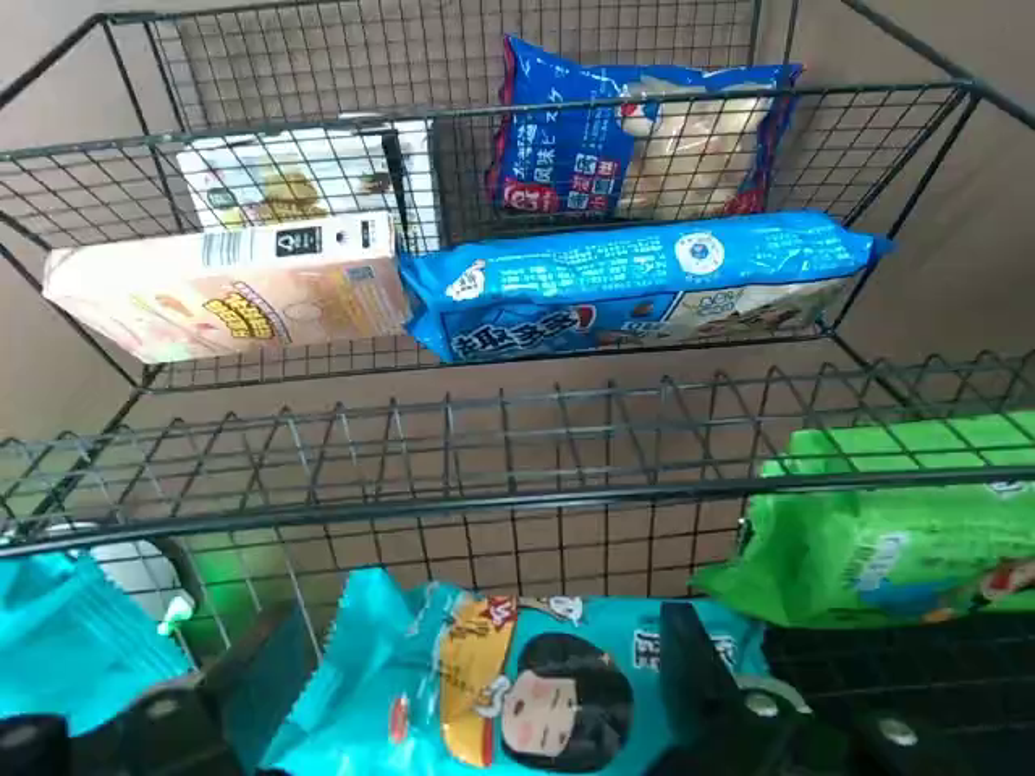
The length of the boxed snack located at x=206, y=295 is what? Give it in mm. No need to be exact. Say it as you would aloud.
One hundred fifty-one millimetres
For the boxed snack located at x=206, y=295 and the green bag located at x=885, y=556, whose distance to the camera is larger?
The boxed snack
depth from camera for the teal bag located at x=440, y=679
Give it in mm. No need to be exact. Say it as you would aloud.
One hundred forty-seven millimetres
